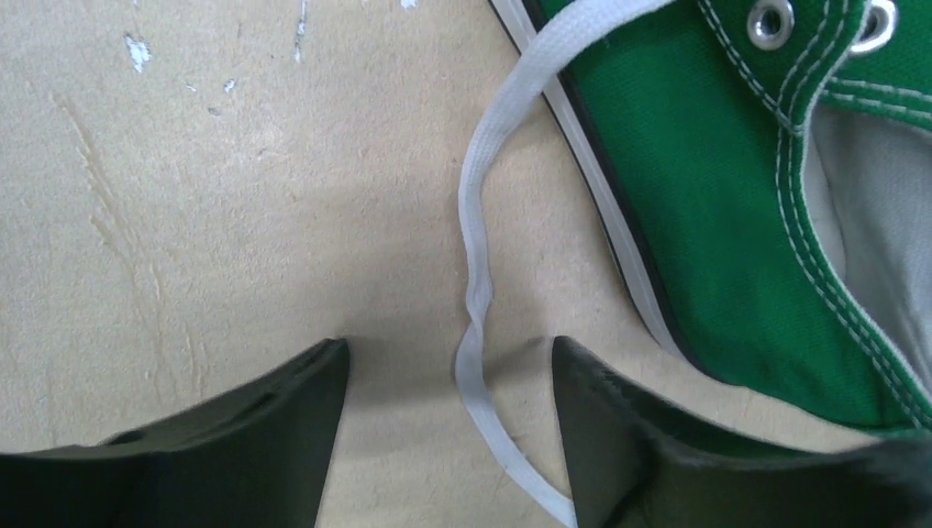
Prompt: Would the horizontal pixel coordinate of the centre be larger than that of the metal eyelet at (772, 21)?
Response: no

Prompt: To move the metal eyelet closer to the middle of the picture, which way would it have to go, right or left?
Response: left

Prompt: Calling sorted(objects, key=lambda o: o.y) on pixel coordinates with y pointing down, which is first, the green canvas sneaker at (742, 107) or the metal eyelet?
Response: the metal eyelet

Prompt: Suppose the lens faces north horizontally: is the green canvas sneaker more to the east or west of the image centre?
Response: east

